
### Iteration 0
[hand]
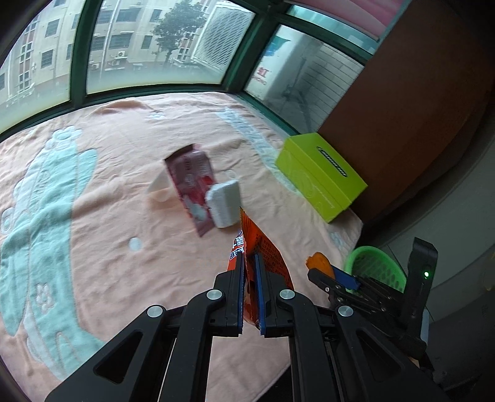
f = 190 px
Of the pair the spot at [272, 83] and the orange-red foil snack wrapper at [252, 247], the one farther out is the spot at [272, 83].

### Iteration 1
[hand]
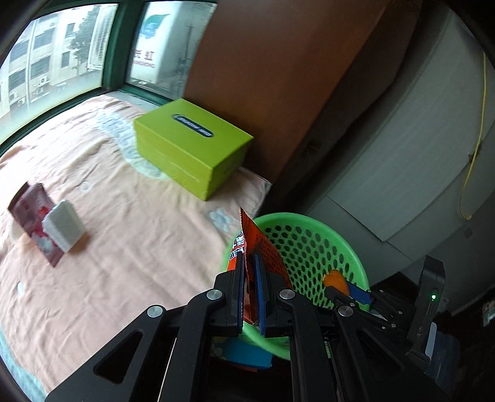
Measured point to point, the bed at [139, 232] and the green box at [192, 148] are 16.1 cm apart.
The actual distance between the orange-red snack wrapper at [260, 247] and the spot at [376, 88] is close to 67.4 cm.
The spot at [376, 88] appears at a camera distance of 42.9 cm.
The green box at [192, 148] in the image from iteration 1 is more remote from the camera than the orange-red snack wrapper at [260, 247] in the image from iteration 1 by 16.1 cm.
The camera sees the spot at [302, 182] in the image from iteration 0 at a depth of 43.9 cm.
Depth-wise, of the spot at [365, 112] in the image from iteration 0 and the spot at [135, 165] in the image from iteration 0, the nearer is the spot at [135, 165] in the image from iteration 0.
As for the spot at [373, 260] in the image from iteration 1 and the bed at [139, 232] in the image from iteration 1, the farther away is the spot at [373, 260] in the image from iteration 1.
